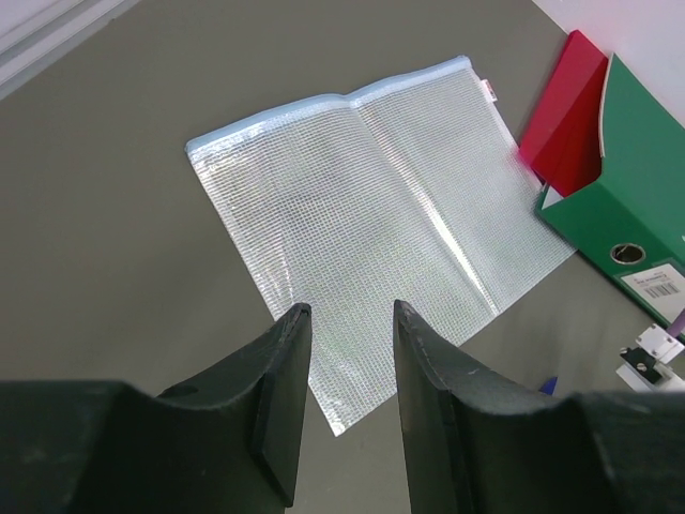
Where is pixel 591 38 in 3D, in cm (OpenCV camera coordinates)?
(31.8, -28.6, 53.9)

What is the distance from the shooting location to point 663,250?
15.00 inches

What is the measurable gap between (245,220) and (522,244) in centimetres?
26.9

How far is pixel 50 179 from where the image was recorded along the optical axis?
0.893 ft

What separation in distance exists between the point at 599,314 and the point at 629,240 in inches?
3.34

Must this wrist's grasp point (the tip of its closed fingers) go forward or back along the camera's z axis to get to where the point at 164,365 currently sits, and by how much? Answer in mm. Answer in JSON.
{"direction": "forward", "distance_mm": 119}

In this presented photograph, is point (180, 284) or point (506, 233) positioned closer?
point (180, 284)

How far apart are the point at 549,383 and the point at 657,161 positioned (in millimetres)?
280

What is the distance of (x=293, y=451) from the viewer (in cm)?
10.6

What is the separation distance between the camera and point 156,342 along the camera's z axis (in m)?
0.270

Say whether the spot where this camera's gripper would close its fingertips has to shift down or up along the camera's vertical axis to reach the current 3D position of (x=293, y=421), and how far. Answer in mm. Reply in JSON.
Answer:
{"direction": "down", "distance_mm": 22}

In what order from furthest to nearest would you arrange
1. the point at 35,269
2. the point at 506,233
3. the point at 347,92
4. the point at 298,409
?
1. the point at 506,233
2. the point at 347,92
3. the point at 35,269
4. the point at 298,409

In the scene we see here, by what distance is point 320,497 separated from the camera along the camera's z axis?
28.4cm

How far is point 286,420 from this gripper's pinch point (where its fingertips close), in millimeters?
60

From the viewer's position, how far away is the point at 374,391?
317 millimetres

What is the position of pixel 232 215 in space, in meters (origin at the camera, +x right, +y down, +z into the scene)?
(-0.085, -0.031, 0.310)

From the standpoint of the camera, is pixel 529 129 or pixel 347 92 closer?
pixel 347 92

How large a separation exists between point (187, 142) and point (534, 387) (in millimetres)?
358

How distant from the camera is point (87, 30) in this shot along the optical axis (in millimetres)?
320

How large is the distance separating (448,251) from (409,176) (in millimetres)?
77

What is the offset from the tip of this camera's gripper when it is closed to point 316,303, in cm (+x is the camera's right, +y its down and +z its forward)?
(-2.5, 1.6, 16.8)

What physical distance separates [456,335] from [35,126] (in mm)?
349

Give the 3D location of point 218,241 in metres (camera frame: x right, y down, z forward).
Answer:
(-0.093, -0.012, 0.302)

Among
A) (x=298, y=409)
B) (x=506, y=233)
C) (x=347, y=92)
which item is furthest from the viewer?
(x=506, y=233)

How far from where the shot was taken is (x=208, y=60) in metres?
0.337

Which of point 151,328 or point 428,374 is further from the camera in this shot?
point 151,328

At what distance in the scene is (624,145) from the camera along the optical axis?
1.396 feet
